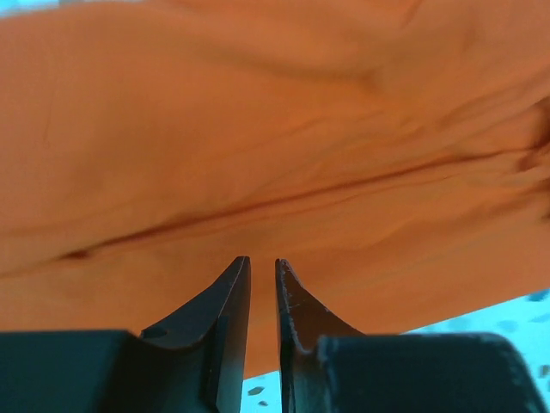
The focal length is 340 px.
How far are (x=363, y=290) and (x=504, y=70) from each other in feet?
0.442

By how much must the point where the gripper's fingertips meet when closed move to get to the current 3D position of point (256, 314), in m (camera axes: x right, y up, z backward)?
(-0.006, -0.036, -0.044)

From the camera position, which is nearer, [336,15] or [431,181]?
[336,15]

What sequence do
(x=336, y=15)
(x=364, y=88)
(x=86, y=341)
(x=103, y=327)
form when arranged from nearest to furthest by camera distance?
(x=86, y=341), (x=336, y=15), (x=364, y=88), (x=103, y=327)

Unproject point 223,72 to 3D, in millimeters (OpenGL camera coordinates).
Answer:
(-24, 59, -143)

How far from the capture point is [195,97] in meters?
0.146

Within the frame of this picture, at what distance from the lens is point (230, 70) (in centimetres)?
14.3

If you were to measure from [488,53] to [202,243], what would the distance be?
0.542ft

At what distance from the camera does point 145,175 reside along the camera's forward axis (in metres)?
0.153

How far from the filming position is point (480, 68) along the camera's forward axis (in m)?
0.158

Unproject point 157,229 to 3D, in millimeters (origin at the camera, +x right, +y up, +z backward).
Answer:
(-60, -10, -163)

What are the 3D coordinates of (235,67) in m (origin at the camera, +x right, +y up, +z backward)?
(-0.020, 0.061, -0.143)

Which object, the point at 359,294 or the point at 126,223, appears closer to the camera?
the point at 126,223

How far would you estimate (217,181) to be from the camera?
15.8cm

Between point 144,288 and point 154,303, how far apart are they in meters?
0.010

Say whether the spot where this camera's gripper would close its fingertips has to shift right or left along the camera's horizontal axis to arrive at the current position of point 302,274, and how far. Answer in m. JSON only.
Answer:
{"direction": "right", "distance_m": 0.021}

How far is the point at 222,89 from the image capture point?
0.479ft

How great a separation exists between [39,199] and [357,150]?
0.148 m

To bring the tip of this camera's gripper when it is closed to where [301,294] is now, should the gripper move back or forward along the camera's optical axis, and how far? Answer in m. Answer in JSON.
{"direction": "back", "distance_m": 0.049}

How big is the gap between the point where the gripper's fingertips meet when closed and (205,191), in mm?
44

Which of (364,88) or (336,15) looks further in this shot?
(364,88)

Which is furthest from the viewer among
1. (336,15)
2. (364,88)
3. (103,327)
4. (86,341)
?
(103,327)

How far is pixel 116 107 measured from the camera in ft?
0.464

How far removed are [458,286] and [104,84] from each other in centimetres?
21.9

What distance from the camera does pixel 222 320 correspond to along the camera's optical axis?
8.1 centimetres

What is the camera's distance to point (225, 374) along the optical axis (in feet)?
0.247

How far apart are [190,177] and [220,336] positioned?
10.0 centimetres
